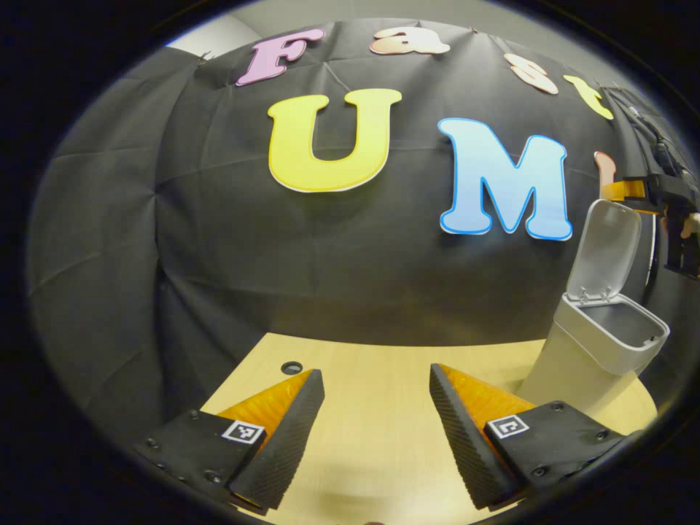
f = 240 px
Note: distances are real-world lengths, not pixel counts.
1. How far off is the point at [273, 237] from the point at [526, 151]?
It comes to 71.3 centimetres.
2. Next: the point at [284, 348] or the point at [526, 151], which is closer to the camera?
Should be the point at [526, 151].
3. camera to the point at [286, 385] distance pls
I'd say 11.4 centimetres.
4. How long would a straight line from the point at [477, 363] to the point at [286, 385] be?
That's roughly 59.8 centimetres.
5. Quick one: depth of the point at [261, 106]?
About 50.1 centimetres from the camera.
6. So how far away from us is the point at [337, 299] in this picture?
About 58.7 centimetres.
7. please estimate depth for the point at [477, 363]
That's 51.2 centimetres.
8. Could you estimate how far the point at [273, 237] is from the camera?
Looks like 58.1 centimetres.
